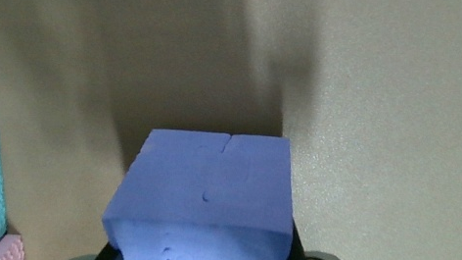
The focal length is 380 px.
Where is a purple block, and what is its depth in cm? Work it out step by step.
Location: (198, 217)
Opposite edges: (105, 227), (292, 227)
Apparent span = 292 - 105 = 187 px
Physical span ≈ 6.0 cm
Distance = focal length · physical span / apparent span = 380 · 6.0 / 187 = 12.2 cm
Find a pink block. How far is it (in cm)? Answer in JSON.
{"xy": [7, 256], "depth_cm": 18.9}
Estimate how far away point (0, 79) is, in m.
0.17
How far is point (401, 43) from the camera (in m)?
0.17
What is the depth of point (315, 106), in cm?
17.6
